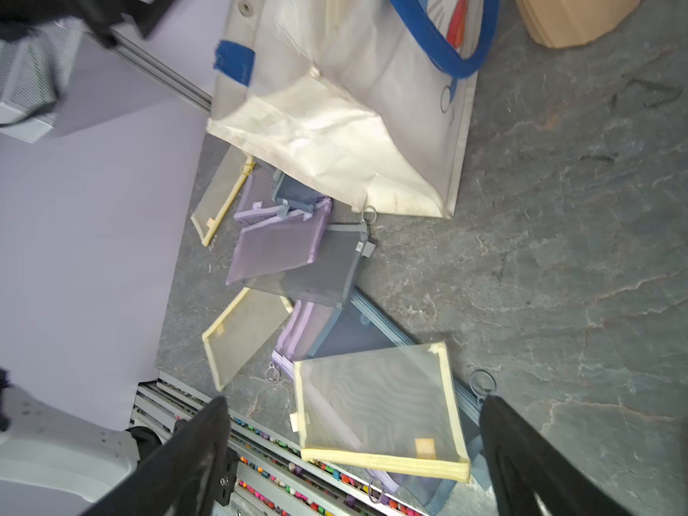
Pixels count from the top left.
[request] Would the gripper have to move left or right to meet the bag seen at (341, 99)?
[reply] left
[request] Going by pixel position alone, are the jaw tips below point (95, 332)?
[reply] yes
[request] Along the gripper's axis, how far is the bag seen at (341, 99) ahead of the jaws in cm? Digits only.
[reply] 16.4
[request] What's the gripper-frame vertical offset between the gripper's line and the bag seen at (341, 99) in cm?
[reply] up 8.6
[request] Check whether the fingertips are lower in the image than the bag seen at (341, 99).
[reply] yes
